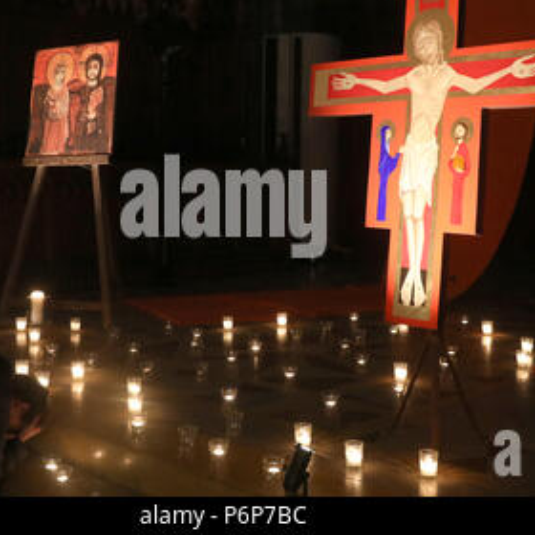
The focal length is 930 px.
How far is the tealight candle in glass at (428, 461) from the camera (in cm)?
337.5
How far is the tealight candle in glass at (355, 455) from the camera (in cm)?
345.1
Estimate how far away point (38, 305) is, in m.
6.295
